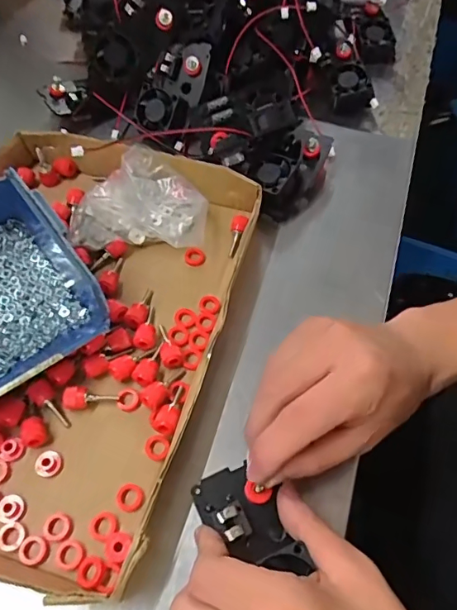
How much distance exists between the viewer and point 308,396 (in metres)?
0.246

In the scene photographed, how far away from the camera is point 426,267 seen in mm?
1053

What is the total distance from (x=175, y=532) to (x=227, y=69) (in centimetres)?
40.7

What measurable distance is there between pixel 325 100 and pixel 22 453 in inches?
17.37

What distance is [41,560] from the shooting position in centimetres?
27.0

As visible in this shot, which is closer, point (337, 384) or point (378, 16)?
point (337, 384)

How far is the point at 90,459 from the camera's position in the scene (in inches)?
12.13

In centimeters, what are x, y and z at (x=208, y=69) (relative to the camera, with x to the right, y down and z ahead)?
(-1.9, -22.4, 44.9)

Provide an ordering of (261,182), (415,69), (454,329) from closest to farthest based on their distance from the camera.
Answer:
(454,329) → (261,182) → (415,69)

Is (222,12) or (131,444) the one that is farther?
(222,12)

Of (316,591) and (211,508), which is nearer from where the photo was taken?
(316,591)

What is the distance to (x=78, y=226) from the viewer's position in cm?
39.4

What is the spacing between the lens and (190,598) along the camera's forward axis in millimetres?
221

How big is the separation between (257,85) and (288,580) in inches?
16.56

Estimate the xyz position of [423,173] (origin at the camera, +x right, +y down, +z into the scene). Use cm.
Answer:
(48.1, -32.3, 117.3)

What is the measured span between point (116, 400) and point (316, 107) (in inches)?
15.02

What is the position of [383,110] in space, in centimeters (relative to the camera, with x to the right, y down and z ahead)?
(16.8, -21.1, 51.4)

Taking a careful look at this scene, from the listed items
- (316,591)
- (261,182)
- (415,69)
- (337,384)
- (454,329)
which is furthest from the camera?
(415,69)

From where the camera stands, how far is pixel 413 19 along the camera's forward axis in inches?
24.45

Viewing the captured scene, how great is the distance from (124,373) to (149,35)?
31.6cm

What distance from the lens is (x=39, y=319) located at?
0.338 m

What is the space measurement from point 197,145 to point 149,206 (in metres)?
0.086

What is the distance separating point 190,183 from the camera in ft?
1.317
